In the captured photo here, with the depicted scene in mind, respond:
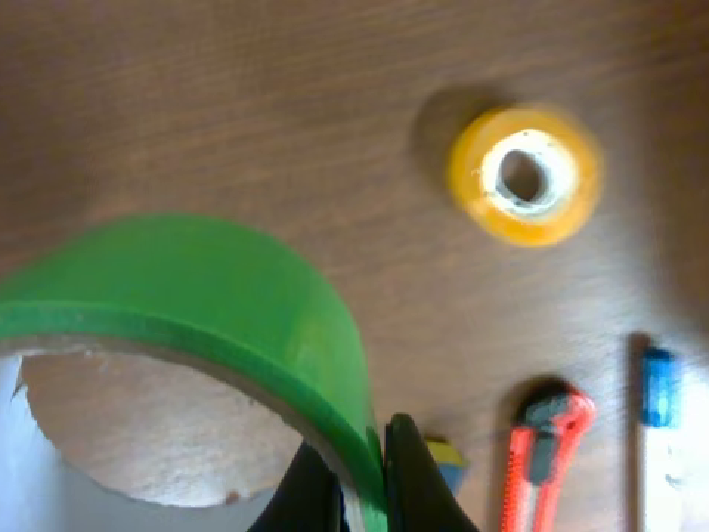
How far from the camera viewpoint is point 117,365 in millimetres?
223

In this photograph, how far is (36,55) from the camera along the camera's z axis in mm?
183

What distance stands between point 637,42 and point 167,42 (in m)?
0.186

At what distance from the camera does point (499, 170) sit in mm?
202

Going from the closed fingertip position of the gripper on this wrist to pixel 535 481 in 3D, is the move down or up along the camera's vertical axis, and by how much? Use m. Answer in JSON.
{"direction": "down", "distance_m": 0.074}

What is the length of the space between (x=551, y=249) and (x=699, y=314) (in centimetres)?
8.6

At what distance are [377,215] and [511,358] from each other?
97mm

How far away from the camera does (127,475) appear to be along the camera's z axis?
0.241 m

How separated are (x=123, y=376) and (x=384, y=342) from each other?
0.122m

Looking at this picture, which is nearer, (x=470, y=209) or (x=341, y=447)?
(x=341, y=447)

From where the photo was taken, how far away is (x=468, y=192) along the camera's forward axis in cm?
18.8

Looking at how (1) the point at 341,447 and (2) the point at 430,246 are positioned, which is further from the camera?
(2) the point at 430,246

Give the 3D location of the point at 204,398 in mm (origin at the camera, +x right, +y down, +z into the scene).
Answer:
(-71, 63, 229)

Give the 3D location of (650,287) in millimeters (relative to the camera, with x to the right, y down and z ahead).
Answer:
(140, 10, 221)

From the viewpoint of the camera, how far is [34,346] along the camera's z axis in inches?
2.43

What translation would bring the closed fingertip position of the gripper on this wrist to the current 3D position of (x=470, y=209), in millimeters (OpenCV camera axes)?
(44, -57, 95)

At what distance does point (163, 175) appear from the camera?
19.8 centimetres

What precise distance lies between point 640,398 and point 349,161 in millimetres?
190

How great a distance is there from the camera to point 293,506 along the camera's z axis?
60 mm

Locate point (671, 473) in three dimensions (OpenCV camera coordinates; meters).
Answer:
(0.162, 0.106, 0.238)

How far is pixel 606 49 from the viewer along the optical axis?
18.9cm

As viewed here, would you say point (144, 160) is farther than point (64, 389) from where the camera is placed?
No

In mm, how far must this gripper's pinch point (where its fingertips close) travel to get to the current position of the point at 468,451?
172

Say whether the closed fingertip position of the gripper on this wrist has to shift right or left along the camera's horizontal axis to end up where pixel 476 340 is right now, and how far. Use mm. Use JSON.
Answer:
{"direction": "right", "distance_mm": 56}

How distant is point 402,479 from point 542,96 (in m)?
0.176

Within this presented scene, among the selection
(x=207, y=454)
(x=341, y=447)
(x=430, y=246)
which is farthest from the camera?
(x=207, y=454)

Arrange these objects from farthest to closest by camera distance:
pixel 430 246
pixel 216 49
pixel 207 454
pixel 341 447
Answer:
1. pixel 207 454
2. pixel 430 246
3. pixel 216 49
4. pixel 341 447
